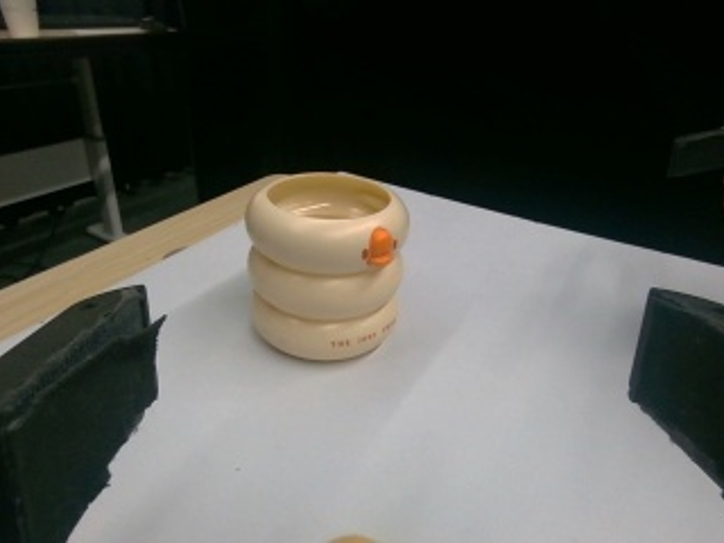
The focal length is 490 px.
What width must the gripper clear to close on the cup at (326, 220)?
9.7 cm
Guess how far the cup at (326, 220) is from the lens.
27.6 cm
